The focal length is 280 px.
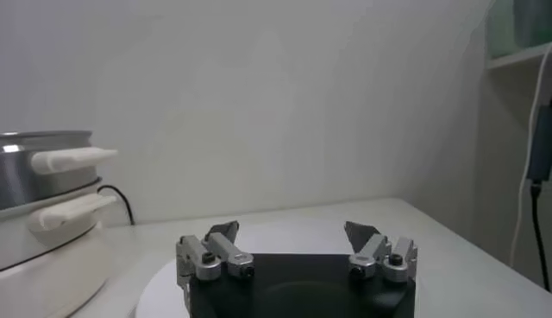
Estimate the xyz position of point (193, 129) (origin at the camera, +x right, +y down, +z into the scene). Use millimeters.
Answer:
(-197, -71, 650)

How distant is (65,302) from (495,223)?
867 millimetres

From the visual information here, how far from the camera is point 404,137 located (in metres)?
0.659

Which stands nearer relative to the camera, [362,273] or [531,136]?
[362,273]

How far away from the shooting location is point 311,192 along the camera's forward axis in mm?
673

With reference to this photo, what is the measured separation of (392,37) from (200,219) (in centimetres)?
60.3

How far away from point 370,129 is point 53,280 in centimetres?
61.3

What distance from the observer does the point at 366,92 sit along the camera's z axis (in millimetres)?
642

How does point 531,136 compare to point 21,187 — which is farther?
point 531,136

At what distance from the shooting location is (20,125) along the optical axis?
2.151ft

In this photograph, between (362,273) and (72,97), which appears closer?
(362,273)

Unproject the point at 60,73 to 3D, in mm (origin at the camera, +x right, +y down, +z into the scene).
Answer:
(-496, -198, 636)

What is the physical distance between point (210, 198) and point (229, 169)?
0.085m

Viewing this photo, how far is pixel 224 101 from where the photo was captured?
642mm

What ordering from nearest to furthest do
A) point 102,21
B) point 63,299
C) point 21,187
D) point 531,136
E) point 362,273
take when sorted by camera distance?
point 362,273 → point 21,187 → point 63,299 → point 531,136 → point 102,21

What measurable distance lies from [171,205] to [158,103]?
24.0 cm

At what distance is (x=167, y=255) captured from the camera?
1.598 ft

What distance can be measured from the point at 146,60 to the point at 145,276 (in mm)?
459

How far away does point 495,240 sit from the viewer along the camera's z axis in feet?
2.291

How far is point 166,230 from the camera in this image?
620 mm

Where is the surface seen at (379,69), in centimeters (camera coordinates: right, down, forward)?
(22.6, -20.4, 63.6)

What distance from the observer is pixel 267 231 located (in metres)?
0.545

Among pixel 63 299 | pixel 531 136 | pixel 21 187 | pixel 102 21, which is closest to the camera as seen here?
pixel 21 187
